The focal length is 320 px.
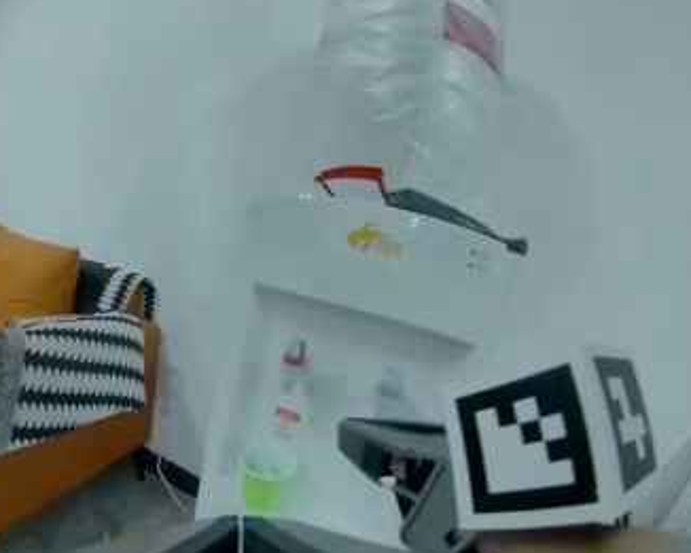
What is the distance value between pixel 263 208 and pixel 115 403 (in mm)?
533

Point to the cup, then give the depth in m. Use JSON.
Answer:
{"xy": [270, 482], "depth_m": 0.274}

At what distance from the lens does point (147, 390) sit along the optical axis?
2.282ft

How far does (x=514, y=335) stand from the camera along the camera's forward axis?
2.029 feet

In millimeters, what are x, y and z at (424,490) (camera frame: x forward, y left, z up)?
(136, -44, -99)

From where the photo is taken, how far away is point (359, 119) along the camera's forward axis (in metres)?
0.658

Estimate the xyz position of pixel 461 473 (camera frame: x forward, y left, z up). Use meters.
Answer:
(0.124, -0.055, -0.080)

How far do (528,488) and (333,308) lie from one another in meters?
0.282

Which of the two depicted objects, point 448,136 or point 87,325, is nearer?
point 448,136

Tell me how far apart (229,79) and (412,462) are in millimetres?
846

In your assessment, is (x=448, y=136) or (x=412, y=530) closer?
(x=412, y=530)

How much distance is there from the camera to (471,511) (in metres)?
0.113

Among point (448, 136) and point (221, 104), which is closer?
point (448, 136)

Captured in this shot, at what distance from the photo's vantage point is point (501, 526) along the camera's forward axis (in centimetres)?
10.3

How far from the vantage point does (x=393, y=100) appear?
1.226 ft

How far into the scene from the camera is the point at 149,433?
73.7 centimetres

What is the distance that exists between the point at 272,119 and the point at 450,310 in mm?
584

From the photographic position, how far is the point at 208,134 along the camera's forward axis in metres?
0.718

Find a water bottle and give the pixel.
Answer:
(416, 22)
